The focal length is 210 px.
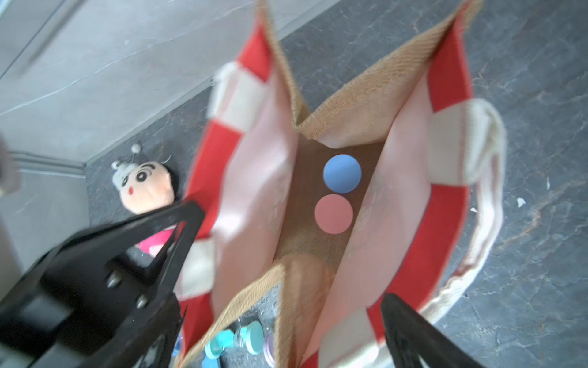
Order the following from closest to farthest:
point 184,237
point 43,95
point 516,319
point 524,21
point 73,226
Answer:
point 184,237 → point 516,319 → point 524,21 → point 43,95 → point 73,226

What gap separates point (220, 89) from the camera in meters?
0.128

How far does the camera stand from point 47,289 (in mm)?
92

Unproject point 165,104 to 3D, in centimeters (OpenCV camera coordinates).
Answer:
(-29.4, -18.4, 51.1)

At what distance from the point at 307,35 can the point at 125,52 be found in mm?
337

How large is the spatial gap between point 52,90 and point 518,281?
82.3cm

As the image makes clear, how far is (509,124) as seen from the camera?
0.890 ft

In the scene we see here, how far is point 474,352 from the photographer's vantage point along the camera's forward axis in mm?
265

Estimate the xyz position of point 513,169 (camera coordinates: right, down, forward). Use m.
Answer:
(0.296, -0.018, 0.266)

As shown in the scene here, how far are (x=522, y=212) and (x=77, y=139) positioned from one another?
36.28 inches

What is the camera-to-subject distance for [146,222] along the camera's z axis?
0.384 ft

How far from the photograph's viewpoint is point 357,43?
0.354 meters

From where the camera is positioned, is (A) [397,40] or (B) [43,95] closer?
(A) [397,40]

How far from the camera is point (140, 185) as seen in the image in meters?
0.396

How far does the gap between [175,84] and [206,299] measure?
466 mm

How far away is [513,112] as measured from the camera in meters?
0.271

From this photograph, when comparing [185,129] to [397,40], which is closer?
[397,40]

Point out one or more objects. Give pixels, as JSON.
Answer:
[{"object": "pink cap", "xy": [333, 214]}, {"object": "blue cap", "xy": [342, 173]}]
